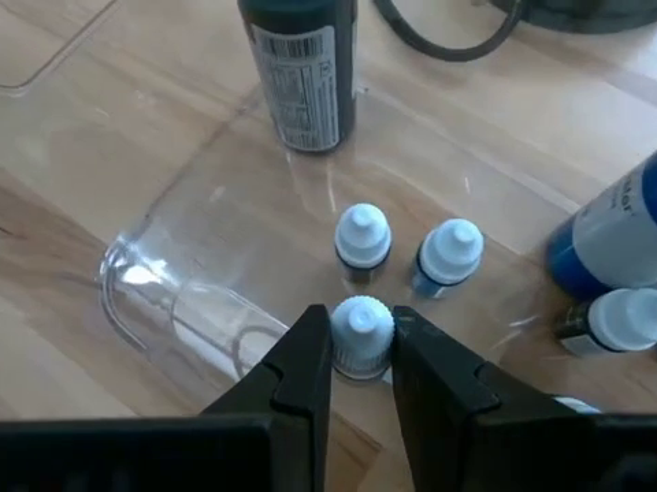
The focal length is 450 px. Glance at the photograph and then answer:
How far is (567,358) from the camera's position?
0.531ft

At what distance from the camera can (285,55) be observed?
131mm

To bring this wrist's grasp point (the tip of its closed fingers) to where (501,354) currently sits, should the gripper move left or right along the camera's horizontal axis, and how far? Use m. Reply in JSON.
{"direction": "right", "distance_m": 0.055}

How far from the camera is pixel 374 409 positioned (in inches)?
6.31

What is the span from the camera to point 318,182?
187 millimetres

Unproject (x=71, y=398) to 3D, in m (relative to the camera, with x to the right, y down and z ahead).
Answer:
(-0.098, 0.058, 0.165)

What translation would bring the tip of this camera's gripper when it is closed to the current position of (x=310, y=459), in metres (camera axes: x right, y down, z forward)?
(-0.011, 0.012, -0.047)

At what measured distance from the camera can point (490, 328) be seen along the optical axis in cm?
16.6

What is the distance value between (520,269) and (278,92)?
0.369 feet

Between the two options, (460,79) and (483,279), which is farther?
(460,79)

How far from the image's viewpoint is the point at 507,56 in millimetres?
201

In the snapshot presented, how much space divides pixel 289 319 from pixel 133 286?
0.065m

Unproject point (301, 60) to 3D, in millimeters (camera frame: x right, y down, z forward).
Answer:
(-8, -55, 132)

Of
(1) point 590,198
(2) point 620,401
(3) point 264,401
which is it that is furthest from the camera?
(1) point 590,198

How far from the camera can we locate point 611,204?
0.422 feet

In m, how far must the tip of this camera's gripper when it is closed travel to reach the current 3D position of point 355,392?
0.063

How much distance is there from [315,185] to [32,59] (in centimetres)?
15.6

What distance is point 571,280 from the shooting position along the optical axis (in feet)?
0.516

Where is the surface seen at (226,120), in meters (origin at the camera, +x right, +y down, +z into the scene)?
(-0.046, -0.056, 0.197)

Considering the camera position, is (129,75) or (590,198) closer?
(590,198)

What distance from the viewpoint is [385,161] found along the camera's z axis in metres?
0.188

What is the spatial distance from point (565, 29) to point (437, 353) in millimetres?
193

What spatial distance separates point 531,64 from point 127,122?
0.184 metres

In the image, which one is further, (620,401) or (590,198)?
(590,198)

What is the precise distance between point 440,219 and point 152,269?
0.118m

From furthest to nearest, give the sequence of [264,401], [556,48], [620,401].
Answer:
1. [556,48]
2. [620,401]
3. [264,401]

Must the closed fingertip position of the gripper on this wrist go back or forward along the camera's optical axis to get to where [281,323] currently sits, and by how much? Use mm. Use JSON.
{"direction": "forward", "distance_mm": 61}
